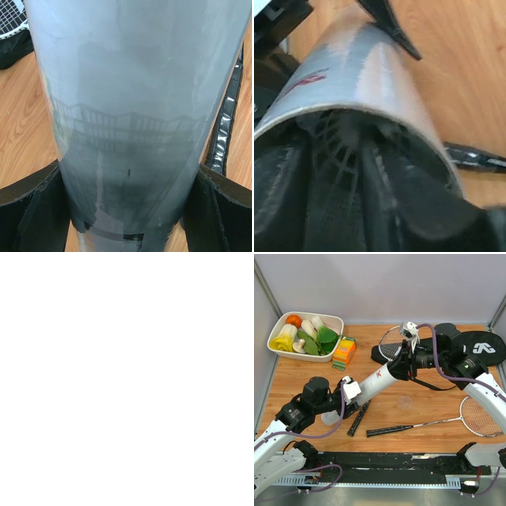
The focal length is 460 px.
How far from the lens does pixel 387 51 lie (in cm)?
21.0

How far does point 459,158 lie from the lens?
47.3 cm

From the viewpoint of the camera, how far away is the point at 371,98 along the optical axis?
0.119 m

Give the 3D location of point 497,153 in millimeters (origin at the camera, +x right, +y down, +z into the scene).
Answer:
(120, 27, 490)

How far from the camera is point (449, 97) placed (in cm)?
52.4

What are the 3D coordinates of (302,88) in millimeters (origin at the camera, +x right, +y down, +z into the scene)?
(-24, -12, 138)

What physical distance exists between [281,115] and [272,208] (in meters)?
0.039

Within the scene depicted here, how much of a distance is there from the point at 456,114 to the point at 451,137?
26 mm

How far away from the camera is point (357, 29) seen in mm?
262

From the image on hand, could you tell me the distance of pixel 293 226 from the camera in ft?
0.329

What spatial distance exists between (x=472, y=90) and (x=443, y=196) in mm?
442

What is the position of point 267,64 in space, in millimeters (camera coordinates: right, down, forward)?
(-69, -38, 275)

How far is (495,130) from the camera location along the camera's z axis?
1.635 ft

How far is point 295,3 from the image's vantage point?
285 millimetres

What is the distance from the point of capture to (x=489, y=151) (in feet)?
1.615
